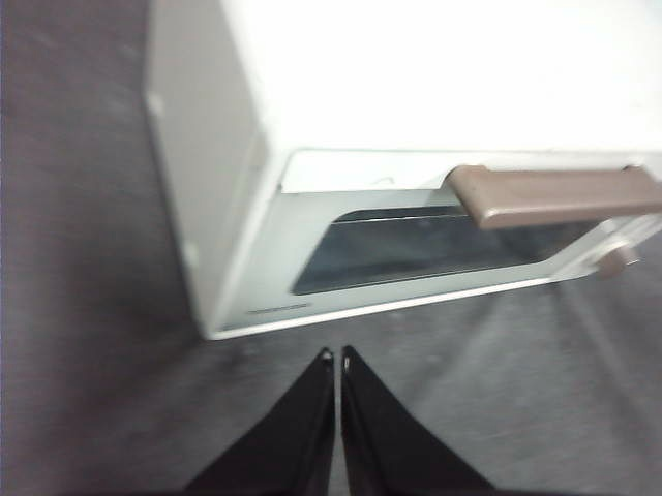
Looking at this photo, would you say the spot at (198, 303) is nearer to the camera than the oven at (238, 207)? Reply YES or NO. NO.
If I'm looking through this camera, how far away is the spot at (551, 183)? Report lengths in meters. 0.210 meters.
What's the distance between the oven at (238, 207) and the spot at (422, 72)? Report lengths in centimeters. 9.4 centimeters.
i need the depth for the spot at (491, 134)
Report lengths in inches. 7.5 inches.
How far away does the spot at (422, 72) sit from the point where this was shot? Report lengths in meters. 0.194 meters.
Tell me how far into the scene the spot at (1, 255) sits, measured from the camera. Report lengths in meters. 0.300 meters.
